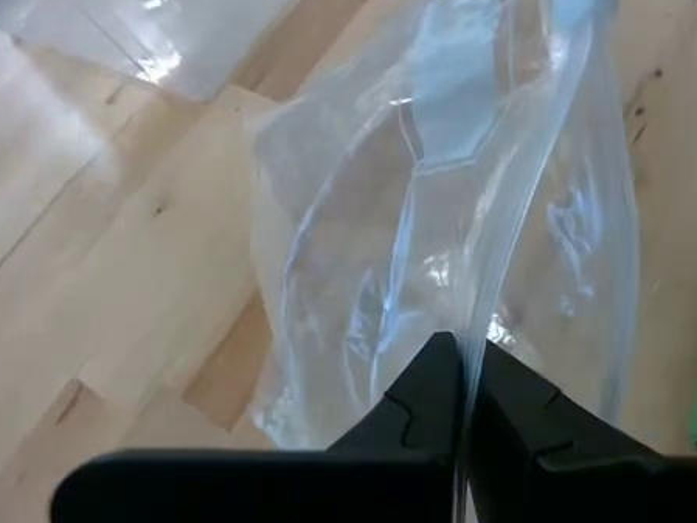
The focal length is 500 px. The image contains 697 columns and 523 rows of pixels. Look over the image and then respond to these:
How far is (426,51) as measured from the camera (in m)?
0.286

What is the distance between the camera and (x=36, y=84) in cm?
36.9

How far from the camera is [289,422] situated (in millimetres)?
224

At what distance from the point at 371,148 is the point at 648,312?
0.515 feet

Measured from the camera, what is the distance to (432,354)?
0.291ft

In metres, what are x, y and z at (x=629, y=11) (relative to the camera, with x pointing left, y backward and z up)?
(-0.159, -0.269, 0.142)

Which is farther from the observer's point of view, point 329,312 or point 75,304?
point 75,304

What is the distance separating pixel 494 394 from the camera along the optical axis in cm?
7.2

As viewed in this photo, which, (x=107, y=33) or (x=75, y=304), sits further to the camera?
(x=107, y=33)

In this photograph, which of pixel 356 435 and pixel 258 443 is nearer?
pixel 356 435

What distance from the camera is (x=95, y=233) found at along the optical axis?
299 millimetres

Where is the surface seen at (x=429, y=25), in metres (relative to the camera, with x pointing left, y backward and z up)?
(-0.048, -0.296, 0.140)

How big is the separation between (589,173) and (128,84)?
0.958ft

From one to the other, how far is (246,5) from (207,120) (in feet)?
0.320

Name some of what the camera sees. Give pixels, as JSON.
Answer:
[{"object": "clear plastic bag", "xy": [444, 214]}]

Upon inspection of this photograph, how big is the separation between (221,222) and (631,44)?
24.4 centimetres

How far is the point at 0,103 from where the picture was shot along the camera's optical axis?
369 mm

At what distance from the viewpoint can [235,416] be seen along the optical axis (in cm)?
23.3
